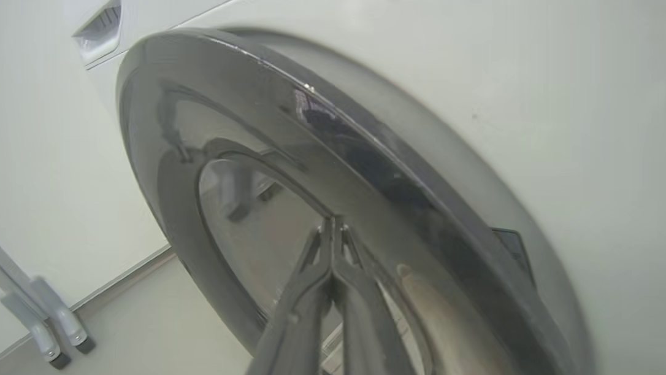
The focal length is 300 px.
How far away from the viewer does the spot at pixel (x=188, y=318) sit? 88.4 centimetres
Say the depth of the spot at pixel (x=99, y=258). 99.7 centimetres
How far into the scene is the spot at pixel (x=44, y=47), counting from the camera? 78.1 centimetres
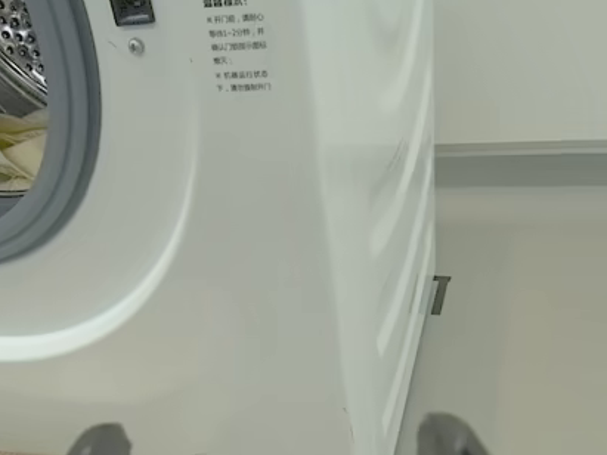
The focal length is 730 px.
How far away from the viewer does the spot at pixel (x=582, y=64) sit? 94.1 centimetres
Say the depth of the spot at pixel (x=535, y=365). 76.5 centimetres
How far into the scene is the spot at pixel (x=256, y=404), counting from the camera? 49.4 centimetres
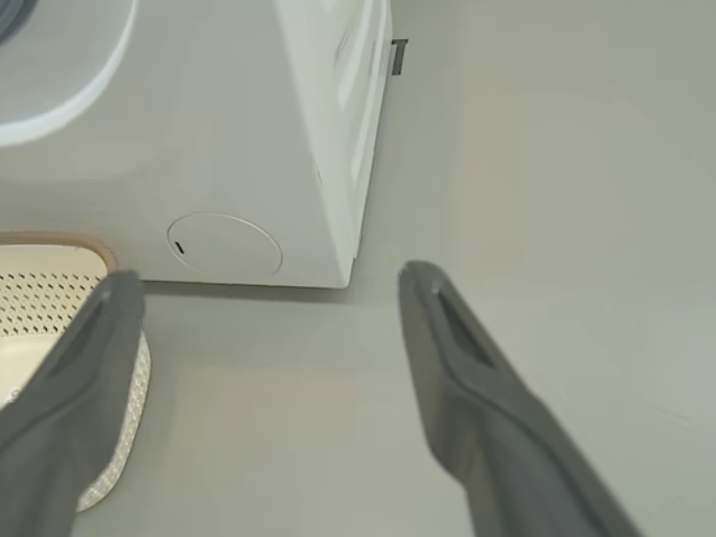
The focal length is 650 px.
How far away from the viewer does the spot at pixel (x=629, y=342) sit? 56.0 centimetres
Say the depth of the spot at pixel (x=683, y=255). 60.3 centimetres
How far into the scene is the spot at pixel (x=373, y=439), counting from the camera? 53.6 centimetres
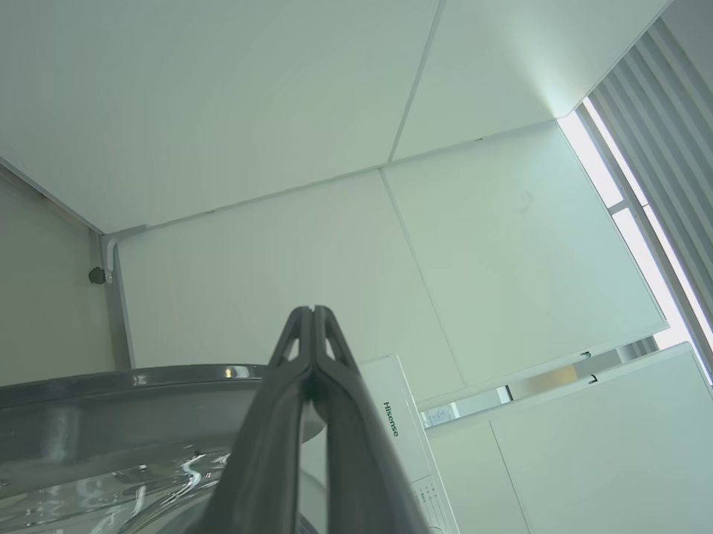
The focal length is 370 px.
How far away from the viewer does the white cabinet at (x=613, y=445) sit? 120.5 centimetres
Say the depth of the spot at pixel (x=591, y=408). 122.5 centimetres
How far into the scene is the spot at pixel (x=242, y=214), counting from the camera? 125.2 centimetres
